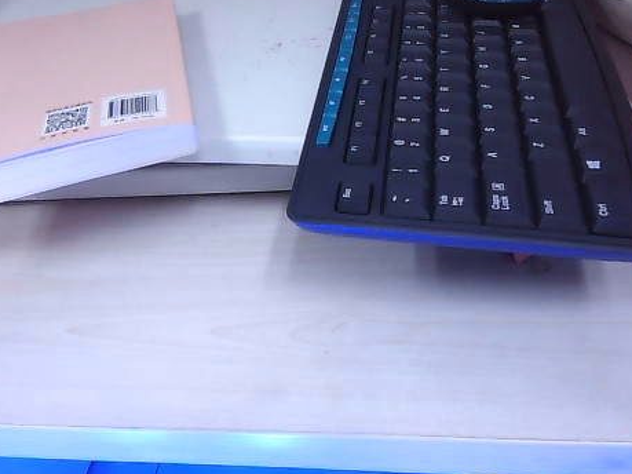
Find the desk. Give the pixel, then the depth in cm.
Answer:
x=251, y=325, 29.8 cm
